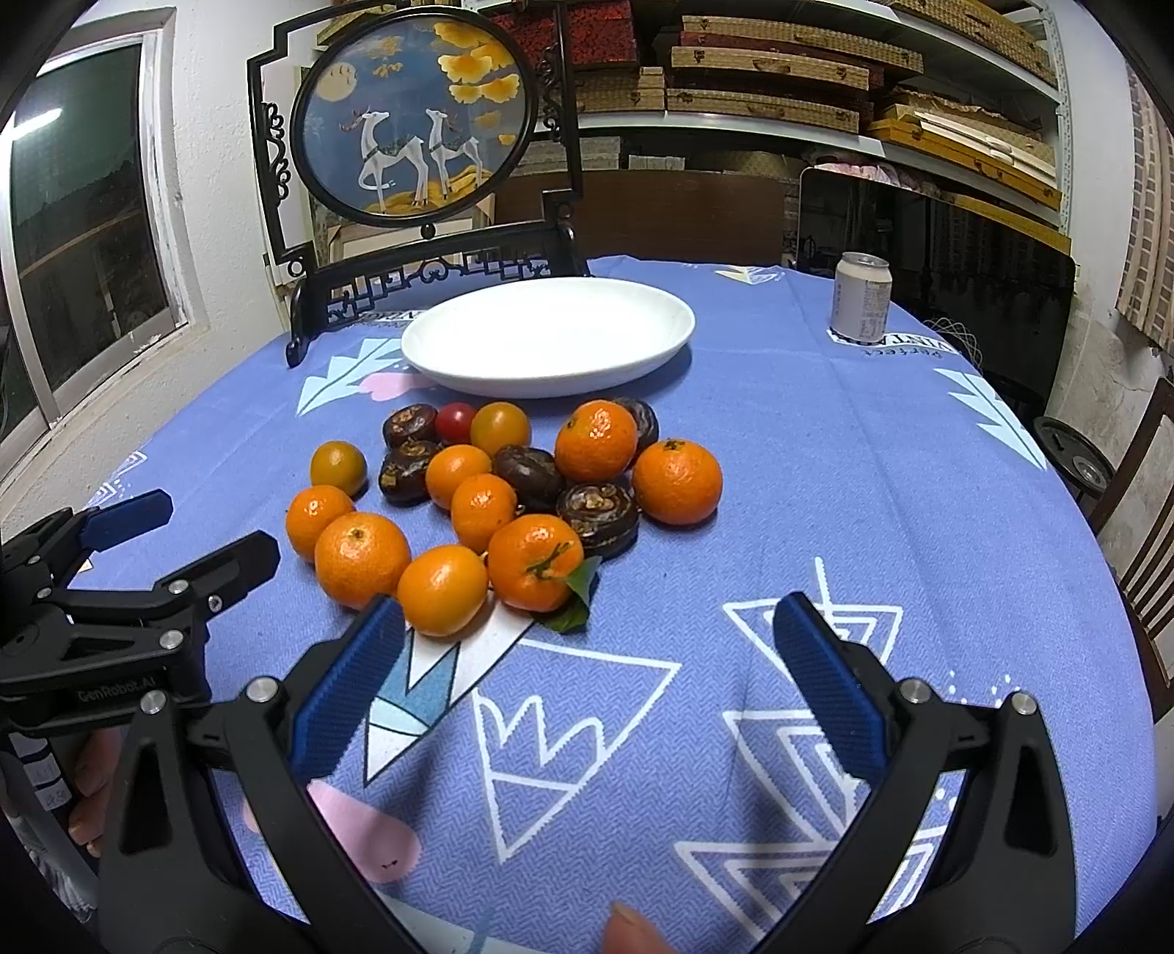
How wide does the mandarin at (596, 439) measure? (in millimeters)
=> 41 millimeters
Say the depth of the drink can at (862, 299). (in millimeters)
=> 376 millimeters
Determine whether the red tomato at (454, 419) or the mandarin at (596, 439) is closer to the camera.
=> the mandarin
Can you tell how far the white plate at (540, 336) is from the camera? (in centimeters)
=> 41.6 centimeters
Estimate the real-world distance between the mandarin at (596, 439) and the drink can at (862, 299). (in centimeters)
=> 35.4 centimeters
